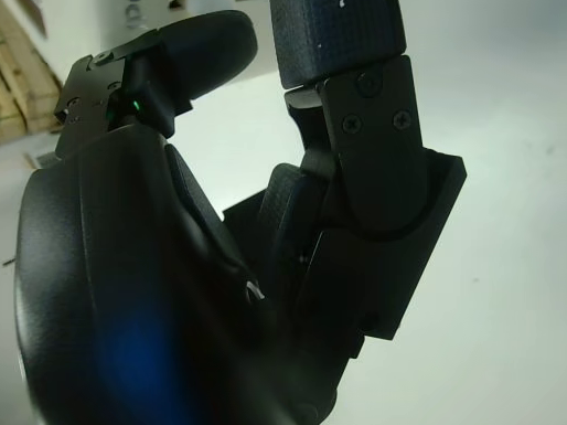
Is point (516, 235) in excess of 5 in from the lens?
Yes
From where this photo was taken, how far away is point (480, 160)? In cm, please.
20.8 cm
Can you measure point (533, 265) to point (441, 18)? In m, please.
0.160 m
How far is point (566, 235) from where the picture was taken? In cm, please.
19.2 cm
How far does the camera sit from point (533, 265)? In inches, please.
8.4 in
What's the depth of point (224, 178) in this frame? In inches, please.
18.0 in
